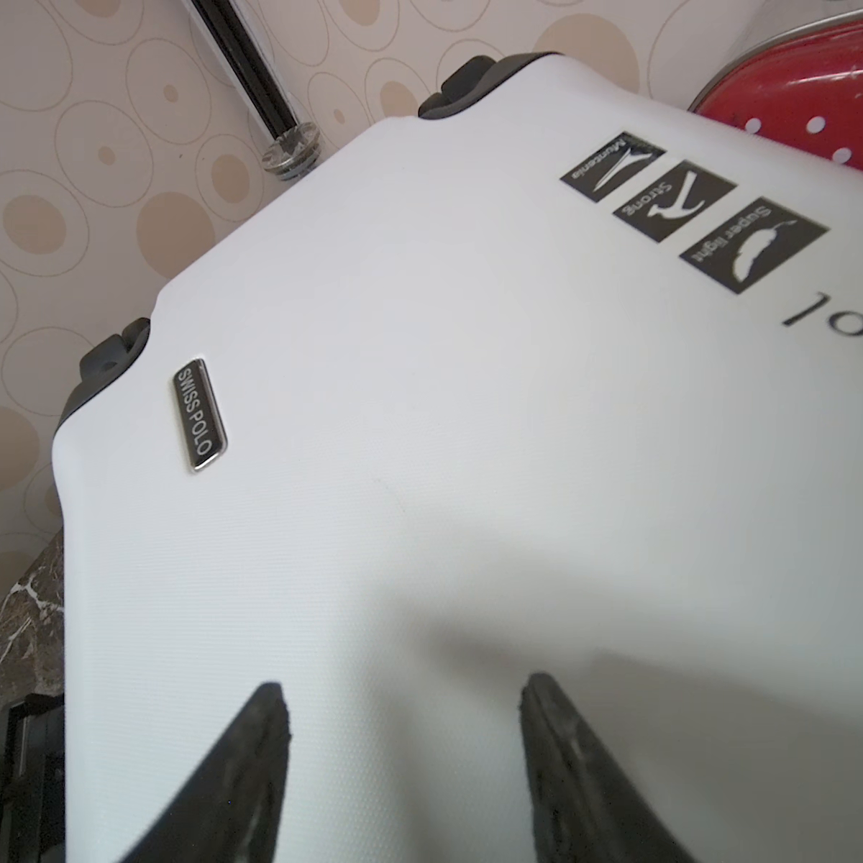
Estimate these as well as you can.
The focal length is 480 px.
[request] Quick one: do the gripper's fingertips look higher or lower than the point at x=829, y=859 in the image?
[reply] higher
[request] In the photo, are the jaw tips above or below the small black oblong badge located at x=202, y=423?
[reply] below
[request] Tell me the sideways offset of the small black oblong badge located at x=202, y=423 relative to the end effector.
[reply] 81 mm left
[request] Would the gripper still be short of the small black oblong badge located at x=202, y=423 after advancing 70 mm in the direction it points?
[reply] yep
